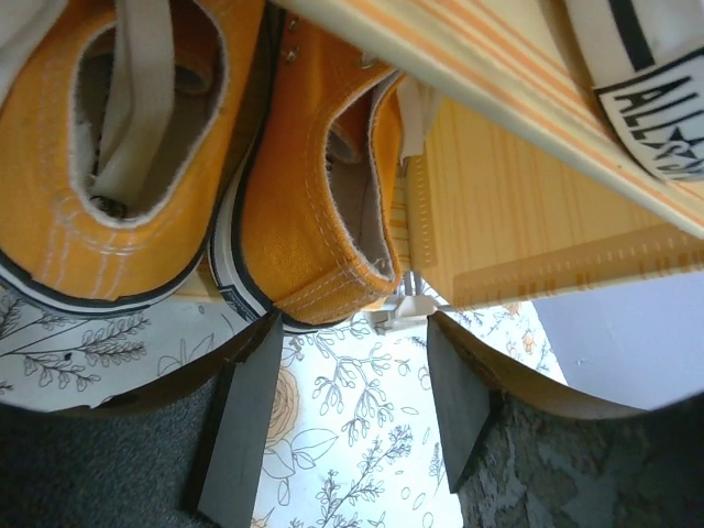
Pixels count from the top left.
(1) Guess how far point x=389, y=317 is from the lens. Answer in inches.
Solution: Roughly 9.0 in
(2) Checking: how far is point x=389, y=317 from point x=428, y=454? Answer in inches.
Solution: Roughly 3.3 in
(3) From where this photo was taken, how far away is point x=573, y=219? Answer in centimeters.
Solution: Roughly 17.4 cm
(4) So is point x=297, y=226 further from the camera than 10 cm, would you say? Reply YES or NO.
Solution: YES
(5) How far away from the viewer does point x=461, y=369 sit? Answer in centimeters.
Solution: Roughly 9.9 cm
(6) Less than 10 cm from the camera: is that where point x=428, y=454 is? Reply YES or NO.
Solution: NO
